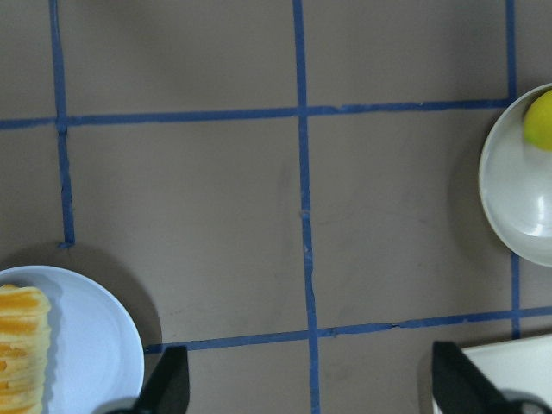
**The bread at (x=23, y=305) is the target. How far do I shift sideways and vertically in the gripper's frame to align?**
Move 251 mm left and 59 mm down.

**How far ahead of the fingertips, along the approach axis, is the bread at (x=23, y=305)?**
209 mm from the fingertips.

